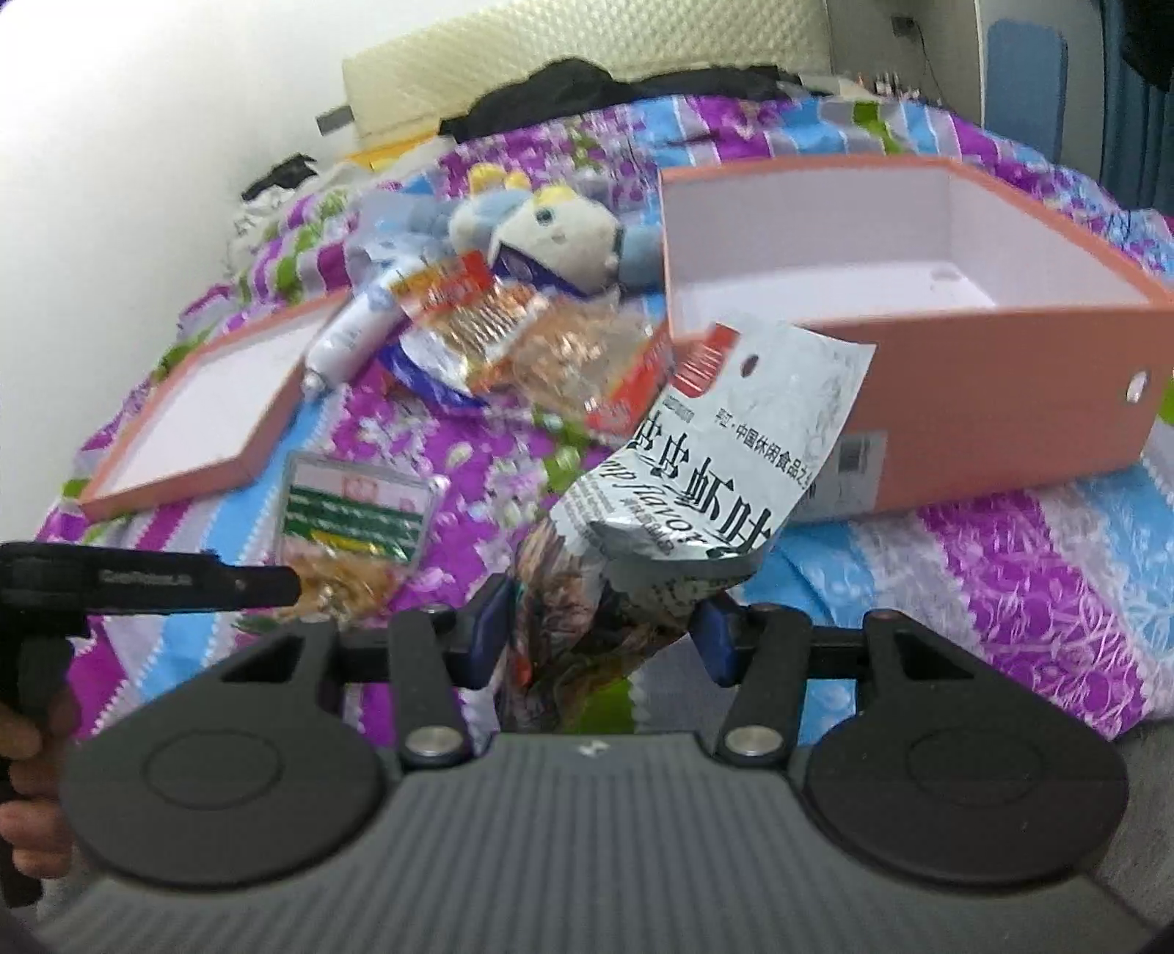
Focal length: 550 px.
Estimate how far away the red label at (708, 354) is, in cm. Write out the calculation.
Real size ≈ 2.2 cm
Edges: (684, 394), (726, 326)
Apparent size = √((726 - 684)² + (394 - 326)²) = 80 px
Distance from the camera = focal length × real size / apparent size = 550 × 2.2 / 80 = 15.1 cm
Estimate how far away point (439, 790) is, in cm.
4.7
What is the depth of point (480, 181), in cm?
54.8
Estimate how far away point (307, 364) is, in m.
0.481
